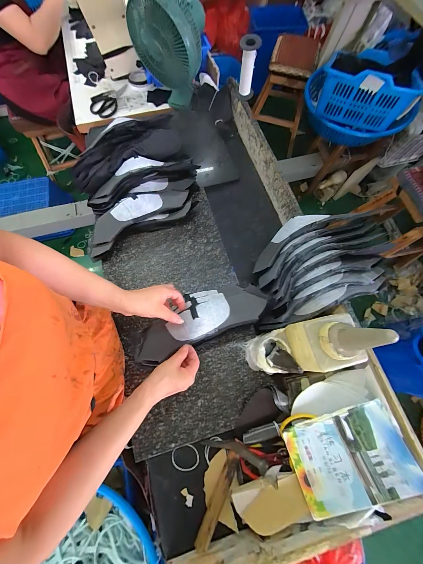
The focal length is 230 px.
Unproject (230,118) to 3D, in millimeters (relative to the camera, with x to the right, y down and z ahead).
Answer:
(62, -596, 781)

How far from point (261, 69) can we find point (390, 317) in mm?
1528

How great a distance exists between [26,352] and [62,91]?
4.448 feet

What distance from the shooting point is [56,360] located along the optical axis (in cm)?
21.7

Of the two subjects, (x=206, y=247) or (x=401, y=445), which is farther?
(x=206, y=247)

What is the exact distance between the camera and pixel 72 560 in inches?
23.74

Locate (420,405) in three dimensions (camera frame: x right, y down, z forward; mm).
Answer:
(991, 579, 1198)

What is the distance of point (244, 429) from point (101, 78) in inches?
50.85

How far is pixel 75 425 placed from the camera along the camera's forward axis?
0.24 meters

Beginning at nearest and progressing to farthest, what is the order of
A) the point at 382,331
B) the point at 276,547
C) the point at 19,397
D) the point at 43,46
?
the point at 19,397, the point at 382,331, the point at 276,547, the point at 43,46

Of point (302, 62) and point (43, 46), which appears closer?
point (43, 46)

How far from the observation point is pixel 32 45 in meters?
0.77

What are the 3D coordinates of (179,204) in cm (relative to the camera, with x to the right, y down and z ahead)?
(-9.7, -23.1, 63.9)

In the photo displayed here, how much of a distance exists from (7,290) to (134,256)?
0.45 m

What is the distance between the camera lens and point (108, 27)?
65.3 cm

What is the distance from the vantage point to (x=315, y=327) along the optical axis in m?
0.49

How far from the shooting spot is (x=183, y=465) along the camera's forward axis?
0.51 meters

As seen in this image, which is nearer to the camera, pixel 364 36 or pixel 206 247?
pixel 206 247

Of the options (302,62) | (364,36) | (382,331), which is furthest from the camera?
(364,36)

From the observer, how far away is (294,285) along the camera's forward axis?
0.55 metres

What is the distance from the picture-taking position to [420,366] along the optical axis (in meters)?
0.92

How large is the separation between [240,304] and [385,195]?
42.15 inches

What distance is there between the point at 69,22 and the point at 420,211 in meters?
1.75
